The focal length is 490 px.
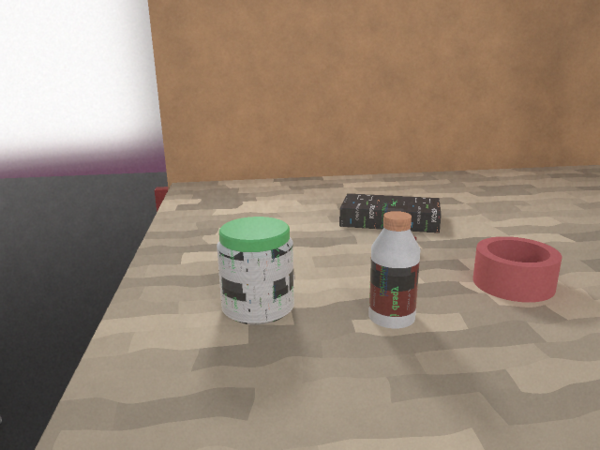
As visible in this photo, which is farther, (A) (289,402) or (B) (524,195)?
(B) (524,195)

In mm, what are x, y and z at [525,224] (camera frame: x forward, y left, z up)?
(872, -402, 1)

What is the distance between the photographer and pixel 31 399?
180.9 centimetres

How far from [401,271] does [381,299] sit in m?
0.043

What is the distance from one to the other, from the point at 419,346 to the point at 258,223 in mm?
228

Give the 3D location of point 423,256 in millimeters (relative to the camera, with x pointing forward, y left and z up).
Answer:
(747, -188, -48)

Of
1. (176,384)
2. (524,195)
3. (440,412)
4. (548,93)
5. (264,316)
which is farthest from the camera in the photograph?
(548,93)

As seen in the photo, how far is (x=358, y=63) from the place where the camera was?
1.140 metres

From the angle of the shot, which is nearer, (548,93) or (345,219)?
(345,219)

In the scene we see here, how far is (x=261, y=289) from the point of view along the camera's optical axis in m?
0.547

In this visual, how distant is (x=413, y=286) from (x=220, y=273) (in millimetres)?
220

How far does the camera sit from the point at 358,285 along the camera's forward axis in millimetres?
659

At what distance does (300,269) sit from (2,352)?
195.0cm

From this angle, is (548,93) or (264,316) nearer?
(264,316)

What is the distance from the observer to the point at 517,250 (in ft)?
2.226

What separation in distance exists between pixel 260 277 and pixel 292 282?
52 mm

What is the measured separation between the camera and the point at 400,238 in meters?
0.530

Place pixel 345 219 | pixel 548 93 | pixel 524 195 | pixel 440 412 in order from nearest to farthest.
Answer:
pixel 440 412, pixel 345 219, pixel 524 195, pixel 548 93

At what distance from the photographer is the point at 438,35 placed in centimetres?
113.9

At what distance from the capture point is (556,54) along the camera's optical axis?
1185 mm

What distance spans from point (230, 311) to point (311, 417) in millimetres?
183

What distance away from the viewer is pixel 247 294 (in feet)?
1.801

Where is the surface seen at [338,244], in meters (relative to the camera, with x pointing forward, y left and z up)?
(0.798, -0.063, -0.031)
